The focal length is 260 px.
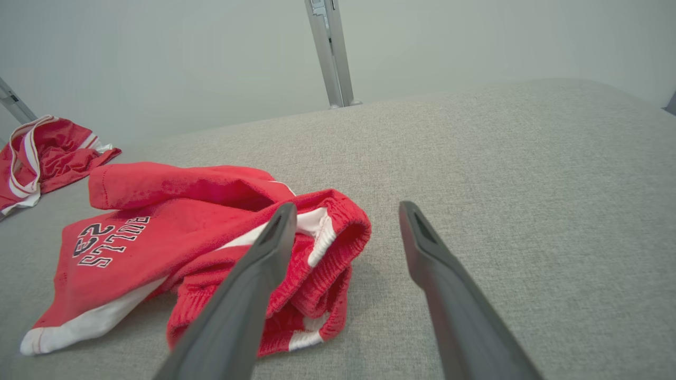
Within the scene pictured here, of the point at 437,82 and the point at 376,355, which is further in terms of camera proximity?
the point at 437,82

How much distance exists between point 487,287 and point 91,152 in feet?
1.937

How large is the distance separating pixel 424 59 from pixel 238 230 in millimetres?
661

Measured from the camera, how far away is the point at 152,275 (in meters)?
0.146

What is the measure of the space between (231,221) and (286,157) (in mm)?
158

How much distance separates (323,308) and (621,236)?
0.196m

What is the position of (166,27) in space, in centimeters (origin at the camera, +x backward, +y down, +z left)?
(-61.6, -39.4, 41.7)

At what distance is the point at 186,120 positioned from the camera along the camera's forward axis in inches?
30.34

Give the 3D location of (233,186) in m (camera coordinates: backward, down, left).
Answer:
(-0.183, -0.002, 0.073)

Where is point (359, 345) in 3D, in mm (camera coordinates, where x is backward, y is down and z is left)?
(-149, 91, -13)

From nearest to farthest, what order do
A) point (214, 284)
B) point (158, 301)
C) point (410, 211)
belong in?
point (410, 211) → point (214, 284) → point (158, 301)

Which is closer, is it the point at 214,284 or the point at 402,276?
the point at 214,284

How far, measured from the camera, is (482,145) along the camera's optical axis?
257 mm

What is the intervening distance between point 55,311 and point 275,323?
0.187 metres

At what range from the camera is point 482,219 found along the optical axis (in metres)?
0.192

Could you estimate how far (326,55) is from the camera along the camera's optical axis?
2.116 ft

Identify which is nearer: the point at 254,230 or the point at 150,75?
the point at 254,230

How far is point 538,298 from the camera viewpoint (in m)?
0.146

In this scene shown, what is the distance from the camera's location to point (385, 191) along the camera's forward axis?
0.760 ft

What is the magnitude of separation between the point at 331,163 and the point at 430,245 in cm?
20.1

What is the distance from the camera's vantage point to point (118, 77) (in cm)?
69.5

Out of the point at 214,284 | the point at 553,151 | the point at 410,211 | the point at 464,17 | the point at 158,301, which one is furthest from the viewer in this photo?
the point at 464,17

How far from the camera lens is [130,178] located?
20.4 centimetres
